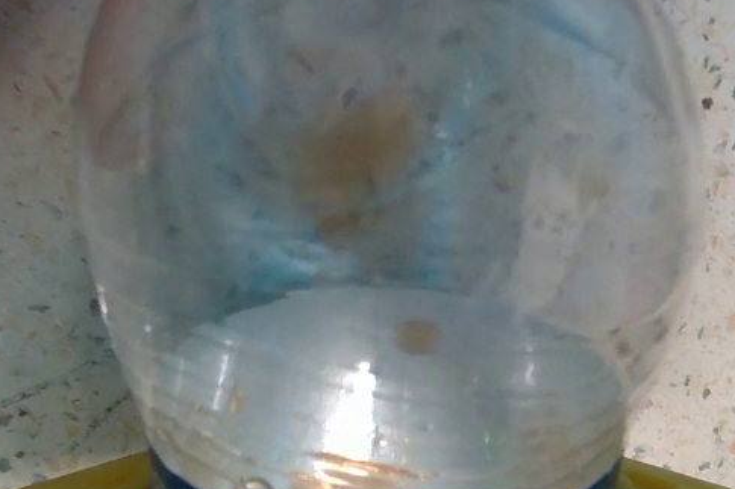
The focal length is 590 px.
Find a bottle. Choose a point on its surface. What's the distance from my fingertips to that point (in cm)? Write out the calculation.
Where the fingertips would meet: pixel (380, 482), depth ≈ 9.3 cm
Bottle: pixel (391, 205), depth ≈ 9.9 cm
Ahead = object depth - fingertip depth = 9.9 - 9.3 = 0.6 cm
Right of the fingertips ≈ 0.2 cm
Down from the fingertips ≈ -4.4 cm
Distance = sqrt(ahead^2 + right^2 + down^2) = sqrt(0.6^2 + 0.2^2 + (-4.4)^2) = 4.4 cm
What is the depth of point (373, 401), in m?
0.064
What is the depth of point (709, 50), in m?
0.108
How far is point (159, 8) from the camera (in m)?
0.084
